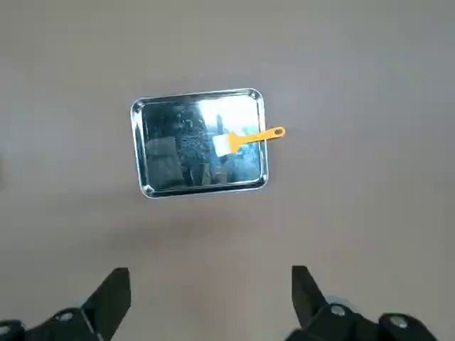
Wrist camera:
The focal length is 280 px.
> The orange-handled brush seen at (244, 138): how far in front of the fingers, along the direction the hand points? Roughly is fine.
0.42 metres
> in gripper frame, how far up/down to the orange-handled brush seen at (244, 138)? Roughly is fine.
0.07 metres up
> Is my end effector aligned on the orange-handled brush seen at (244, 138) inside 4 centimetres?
No
